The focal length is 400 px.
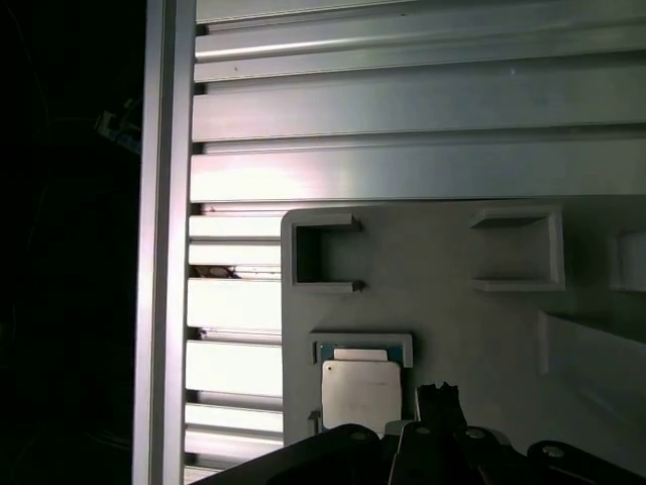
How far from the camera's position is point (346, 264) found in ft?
0.737

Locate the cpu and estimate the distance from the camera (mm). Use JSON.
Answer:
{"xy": [362, 397], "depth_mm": 205}

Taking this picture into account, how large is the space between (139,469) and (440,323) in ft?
0.677

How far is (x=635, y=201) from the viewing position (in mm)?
192

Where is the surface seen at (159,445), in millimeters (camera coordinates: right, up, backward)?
(-102, -123, -250)

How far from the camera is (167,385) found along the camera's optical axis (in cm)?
25.2

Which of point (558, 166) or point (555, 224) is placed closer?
point (555, 224)

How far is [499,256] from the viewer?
206 millimetres

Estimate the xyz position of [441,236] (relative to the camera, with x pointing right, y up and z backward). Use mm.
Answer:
(64, 7, -213)

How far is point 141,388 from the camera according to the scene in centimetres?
25.2

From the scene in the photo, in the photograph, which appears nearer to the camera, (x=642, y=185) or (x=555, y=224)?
(x=555, y=224)

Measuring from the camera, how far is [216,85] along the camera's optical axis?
0.839 ft

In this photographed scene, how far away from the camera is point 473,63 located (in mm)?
218

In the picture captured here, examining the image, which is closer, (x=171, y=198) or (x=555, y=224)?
(x=555, y=224)

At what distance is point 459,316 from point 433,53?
5.79 inches

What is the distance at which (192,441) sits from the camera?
0.248m

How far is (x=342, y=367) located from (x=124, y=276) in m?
1.034
